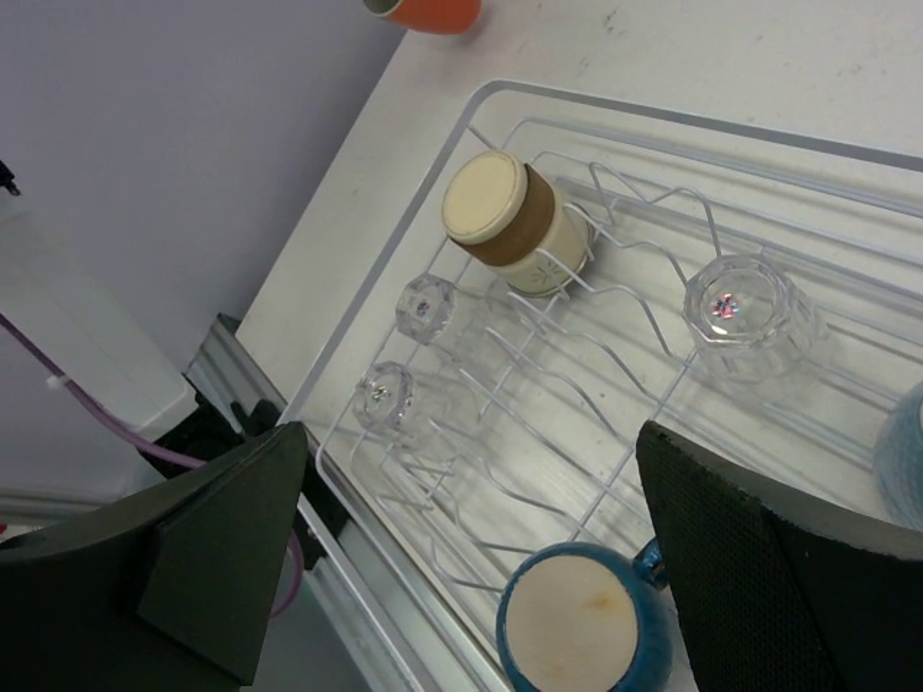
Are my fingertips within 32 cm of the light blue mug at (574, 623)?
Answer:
yes
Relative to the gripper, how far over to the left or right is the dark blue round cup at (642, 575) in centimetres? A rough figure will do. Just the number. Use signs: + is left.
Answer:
-8
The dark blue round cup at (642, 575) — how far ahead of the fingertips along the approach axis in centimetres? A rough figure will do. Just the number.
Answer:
1
